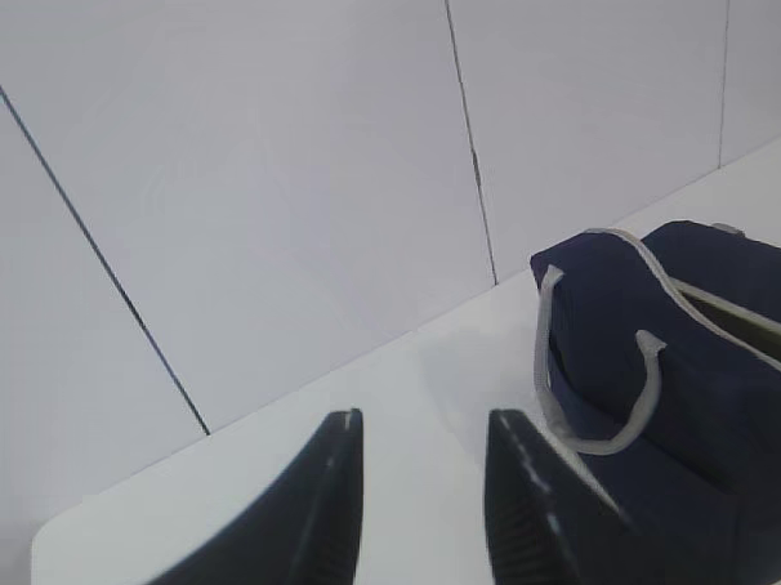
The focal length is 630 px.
After a quarter turn to the left, which edge would the grey webbing handle at pixel 648,342 be closer to, the bottom or top?
a) top b) bottom
a)
Camera's-eye view: which sideways move, right or left, would risk hitting the grey webbing handle at pixel 648,342?
a) left b) right
b)
Pulling the navy fabric at pixel 768,280 to centre it in the picture: is the trailing edge its left or right side?
a) left b) right
b)
